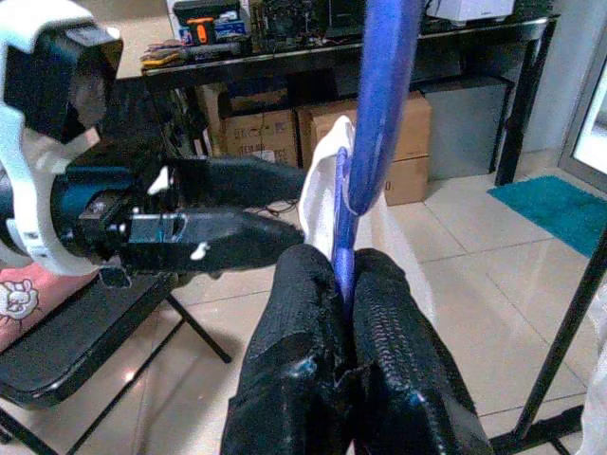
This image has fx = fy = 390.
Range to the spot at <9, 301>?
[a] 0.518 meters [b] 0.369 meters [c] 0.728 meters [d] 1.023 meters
[c] 0.728 meters
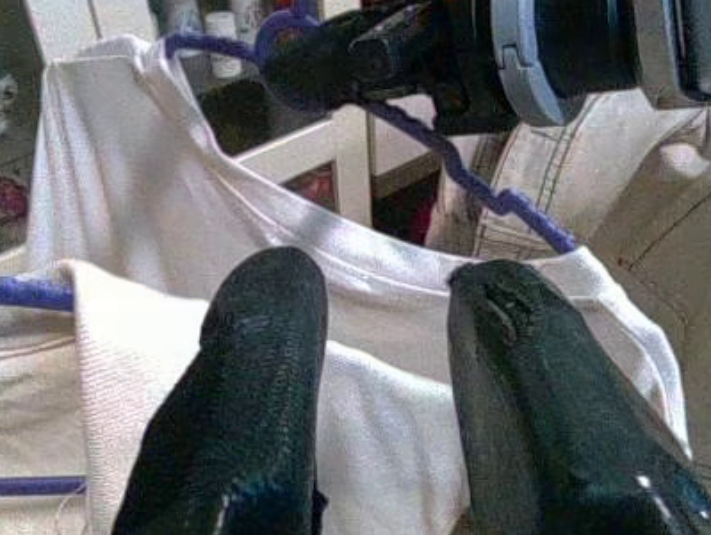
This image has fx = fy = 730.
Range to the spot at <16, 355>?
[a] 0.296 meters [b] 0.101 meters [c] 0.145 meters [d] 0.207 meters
[d] 0.207 meters
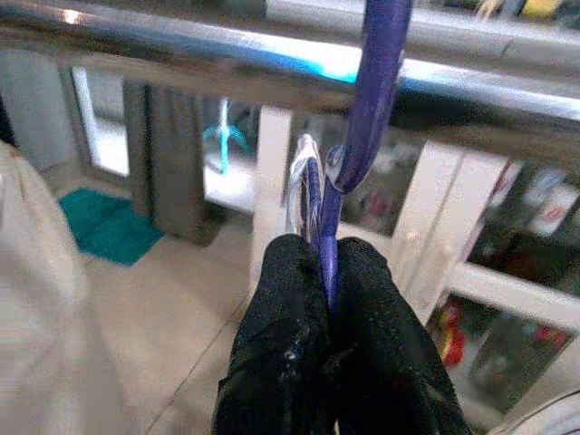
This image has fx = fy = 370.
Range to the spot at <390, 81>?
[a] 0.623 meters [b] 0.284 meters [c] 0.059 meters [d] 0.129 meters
[c] 0.059 meters
